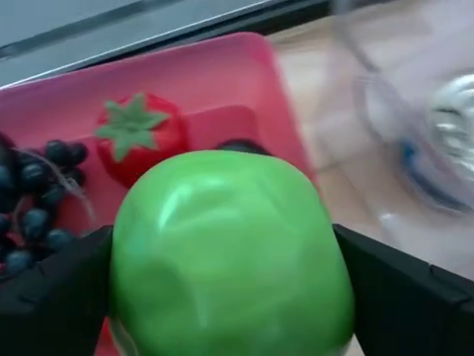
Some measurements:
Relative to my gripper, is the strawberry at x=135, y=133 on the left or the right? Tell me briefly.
Should be left.
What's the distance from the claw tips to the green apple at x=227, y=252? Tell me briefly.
35 millimetres, roughly.
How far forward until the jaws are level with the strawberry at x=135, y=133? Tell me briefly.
99 millimetres in the pointing direction.
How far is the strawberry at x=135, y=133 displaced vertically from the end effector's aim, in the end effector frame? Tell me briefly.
15 millimetres up relative to the gripper axis.
